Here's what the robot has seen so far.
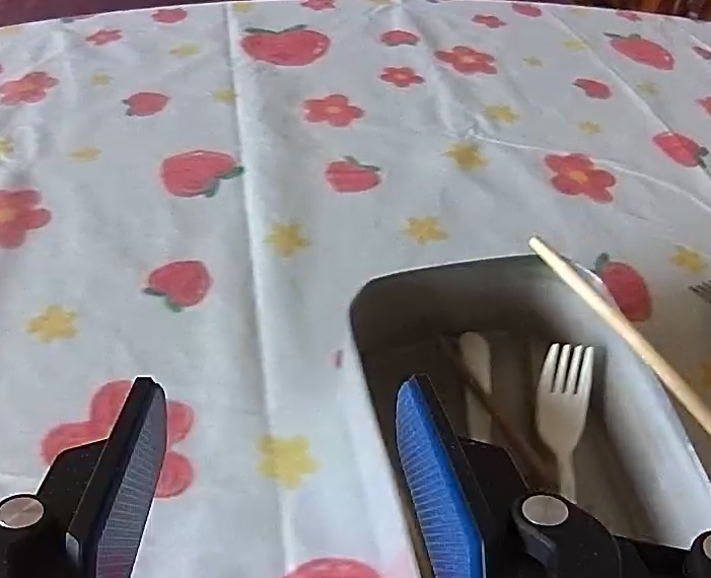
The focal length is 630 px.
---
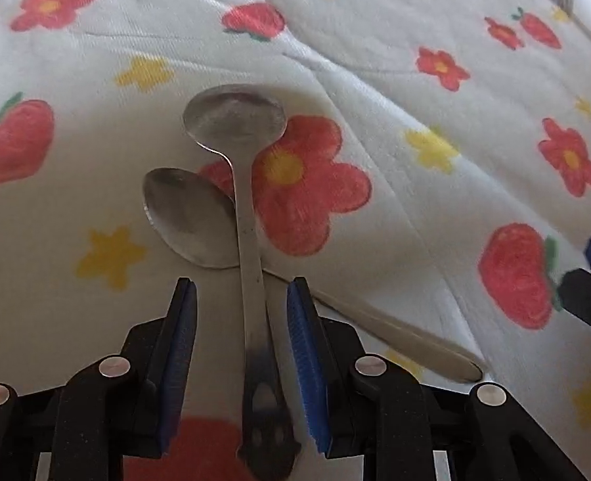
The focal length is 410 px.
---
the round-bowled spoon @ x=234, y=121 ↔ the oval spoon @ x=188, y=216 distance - 1.8 inches.
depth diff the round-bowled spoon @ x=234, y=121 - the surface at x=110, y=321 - 1.3 inches.
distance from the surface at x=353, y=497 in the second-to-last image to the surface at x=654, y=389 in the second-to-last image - 5.2 inches.
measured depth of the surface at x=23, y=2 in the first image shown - 33.0 inches.
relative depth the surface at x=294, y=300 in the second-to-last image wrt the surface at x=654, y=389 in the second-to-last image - 3.3 inches.
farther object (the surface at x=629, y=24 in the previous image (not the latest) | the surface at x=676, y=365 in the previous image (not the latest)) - The surface at x=629, y=24 in the previous image (not the latest).
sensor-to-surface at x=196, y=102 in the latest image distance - 6.3 inches.
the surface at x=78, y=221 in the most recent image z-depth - 5.4 inches.
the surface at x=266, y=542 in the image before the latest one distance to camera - 9.3 inches.
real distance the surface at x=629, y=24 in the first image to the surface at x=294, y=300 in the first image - 22.3 inches.
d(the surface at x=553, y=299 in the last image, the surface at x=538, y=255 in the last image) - 0.9 inches.
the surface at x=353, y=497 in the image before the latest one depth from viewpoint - 10.0 inches.
